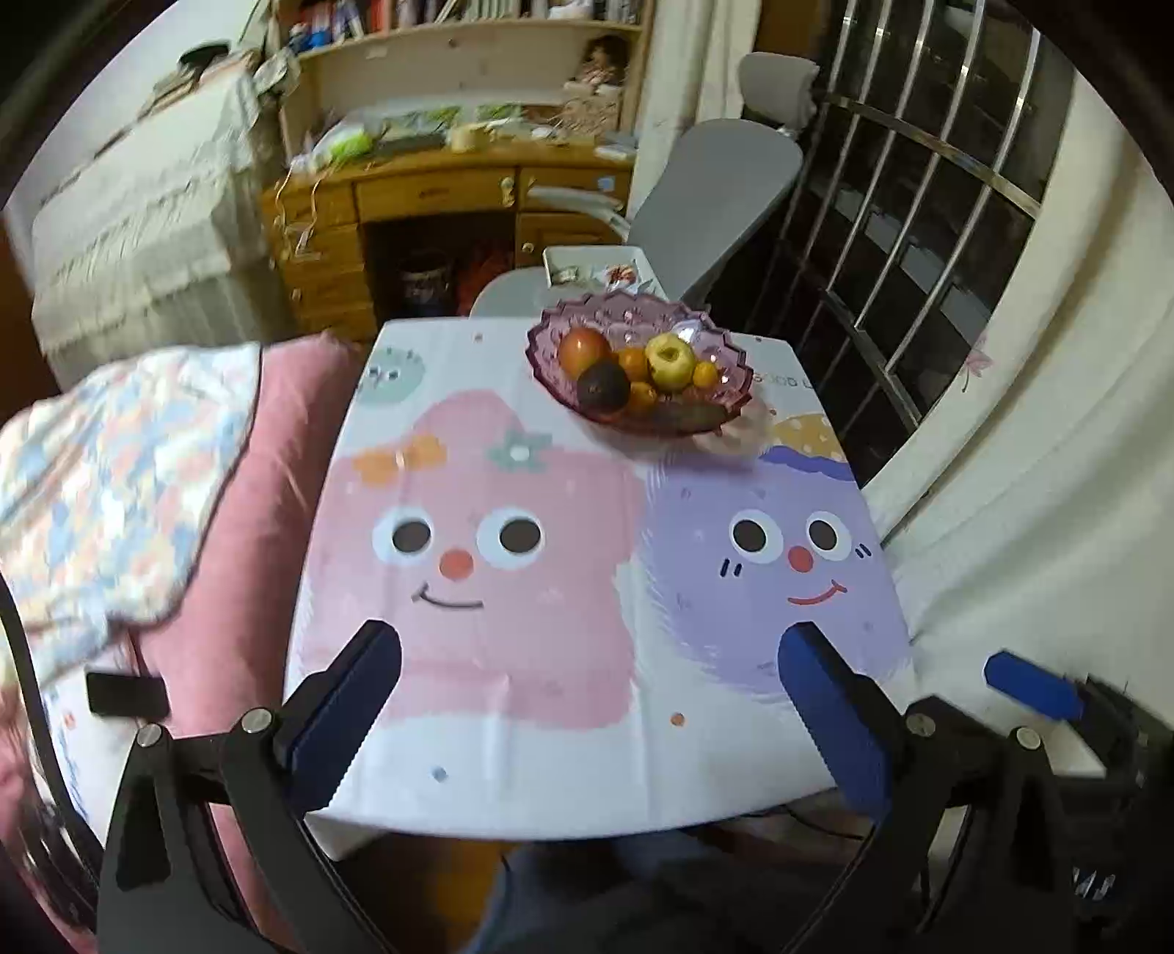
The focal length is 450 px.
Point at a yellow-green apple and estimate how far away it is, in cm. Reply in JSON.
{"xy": [670, 360], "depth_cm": 53.3}
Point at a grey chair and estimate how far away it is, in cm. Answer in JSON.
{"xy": [720, 191], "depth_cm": 67.2}
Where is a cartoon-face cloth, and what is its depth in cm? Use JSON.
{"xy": [513, 630], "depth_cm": 39.2}
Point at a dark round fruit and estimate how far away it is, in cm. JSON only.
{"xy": [602, 386], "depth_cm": 43.5}
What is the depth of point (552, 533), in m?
0.450
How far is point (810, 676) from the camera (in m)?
0.091
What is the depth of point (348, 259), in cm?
115.3
